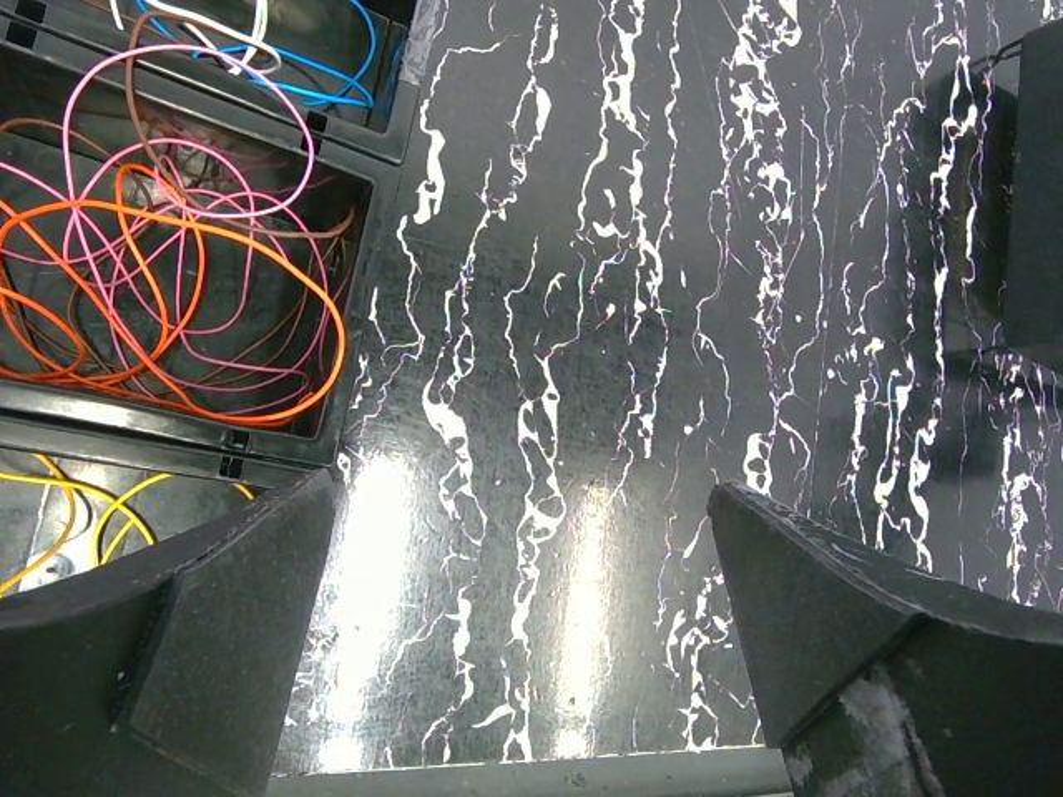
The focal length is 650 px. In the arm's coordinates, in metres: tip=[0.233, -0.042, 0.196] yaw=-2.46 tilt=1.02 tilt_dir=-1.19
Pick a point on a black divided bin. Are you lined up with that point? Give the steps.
Black divided bin: at (68, 422)
Where the gripper would land if lowered vertically: (362, 469)
Offset right in the picture ≈ -0.108 m
Offset up in the picture ≈ 0.015 m
Picture right, in the arm's axes = (cos(yaw), sin(yaw)) = (cos(-2.46), sin(-2.46)) = (-0.777, -0.630)
Picture up, in the arm's axes = (-sin(yaw), cos(yaw)) = (0.630, -0.777)
Move = offset right × picture right + offset up × picture up = -0.108 × (-0.777, -0.630) + 0.015 × (0.630, -0.777) = (0.093, 0.056) m
New position = tip + move = (0.233, -0.042) + (0.093, 0.056) = (0.326, 0.014) m
Distance to move = √(0.093² + 0.056²) = 0.109 m
Lined up (within 0.02 m)? 0.109 ≥ 0.02, so no
